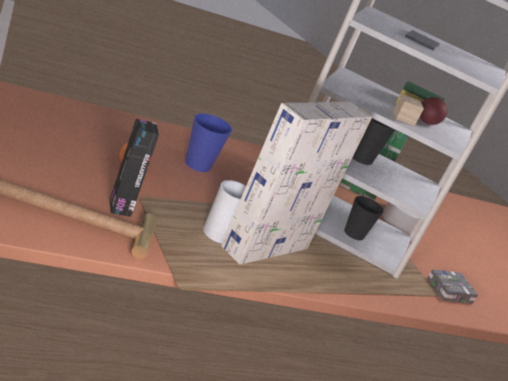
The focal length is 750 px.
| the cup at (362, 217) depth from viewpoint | 1.57 m |
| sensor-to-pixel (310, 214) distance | 1.44 m |
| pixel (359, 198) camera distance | 1.61 m |
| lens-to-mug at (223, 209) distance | 1.39 m |
